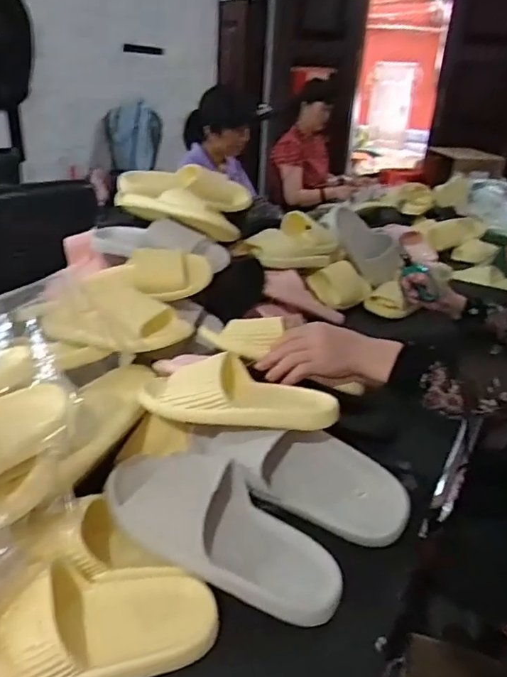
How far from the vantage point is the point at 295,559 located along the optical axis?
55.8 centimetres

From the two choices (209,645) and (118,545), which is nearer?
(209,645)

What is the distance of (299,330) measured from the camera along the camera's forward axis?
744mm

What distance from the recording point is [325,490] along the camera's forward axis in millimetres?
624

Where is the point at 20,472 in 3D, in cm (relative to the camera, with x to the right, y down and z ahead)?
(-23.1, 13.2, 53.5)

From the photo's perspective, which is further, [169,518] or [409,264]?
[409,264]

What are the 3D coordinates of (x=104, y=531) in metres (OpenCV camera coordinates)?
(-0.160, 0.207, 0.582)

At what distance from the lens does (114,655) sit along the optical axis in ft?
1.568

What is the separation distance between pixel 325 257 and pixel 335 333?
55.3 cm

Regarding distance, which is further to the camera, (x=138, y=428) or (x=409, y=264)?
(x=409, y=264)

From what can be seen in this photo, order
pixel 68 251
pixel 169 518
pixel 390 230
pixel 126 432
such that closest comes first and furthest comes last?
pixel 169 518 < pixel 126 432 < pixel 68 251 < pixel 390 230

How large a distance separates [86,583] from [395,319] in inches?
38.78

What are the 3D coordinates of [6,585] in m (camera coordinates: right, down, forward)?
(-0.210, 0.209, 0.457)

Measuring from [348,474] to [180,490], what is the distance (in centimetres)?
19.3

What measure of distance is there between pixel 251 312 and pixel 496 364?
1.801ft

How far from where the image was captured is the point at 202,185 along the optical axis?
1046 mm

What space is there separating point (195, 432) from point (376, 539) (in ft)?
0.836

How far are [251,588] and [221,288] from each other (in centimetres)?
56.9

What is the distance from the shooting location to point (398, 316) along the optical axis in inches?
51.49

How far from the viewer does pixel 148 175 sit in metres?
1.065

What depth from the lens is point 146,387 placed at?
0.674m

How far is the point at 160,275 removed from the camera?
85.2cm

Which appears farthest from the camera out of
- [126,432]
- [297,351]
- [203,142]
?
[203,142]
